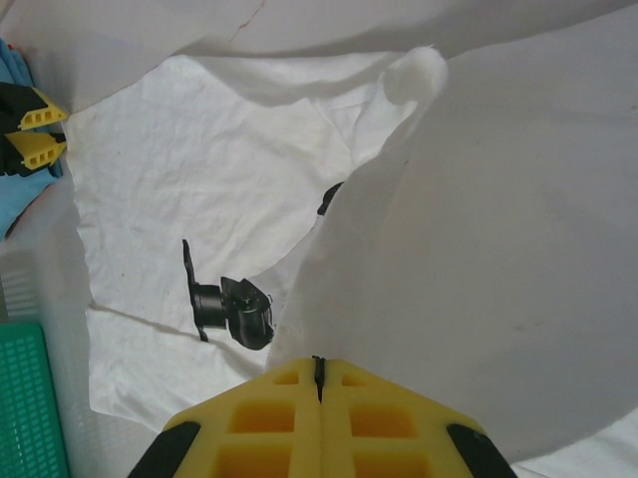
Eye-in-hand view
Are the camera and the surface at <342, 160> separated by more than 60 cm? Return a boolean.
false
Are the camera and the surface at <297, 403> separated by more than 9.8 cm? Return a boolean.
false
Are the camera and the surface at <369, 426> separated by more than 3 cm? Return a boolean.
true
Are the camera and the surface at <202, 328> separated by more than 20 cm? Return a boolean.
true
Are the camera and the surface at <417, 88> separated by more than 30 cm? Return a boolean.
false
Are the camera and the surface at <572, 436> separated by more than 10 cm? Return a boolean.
true
